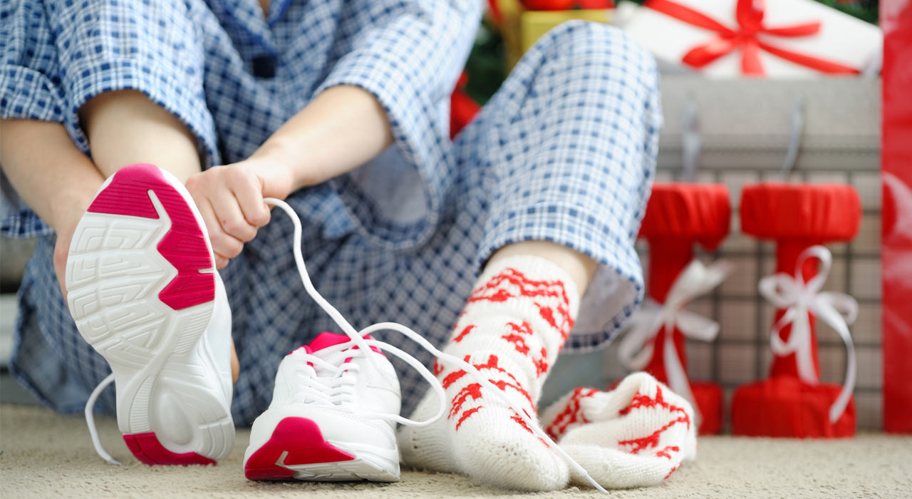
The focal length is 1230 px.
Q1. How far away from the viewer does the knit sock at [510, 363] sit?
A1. Looks like 943 mm.

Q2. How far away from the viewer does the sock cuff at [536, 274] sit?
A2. Looks like 1007 mm.

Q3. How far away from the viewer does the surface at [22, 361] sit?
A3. Looks like 1307 mm.

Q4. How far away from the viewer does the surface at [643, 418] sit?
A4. Looks like 982 mm.

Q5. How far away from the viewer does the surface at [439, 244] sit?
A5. Looks like 1251 mm.

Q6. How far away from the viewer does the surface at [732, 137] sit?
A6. Looks like 1413 mm.

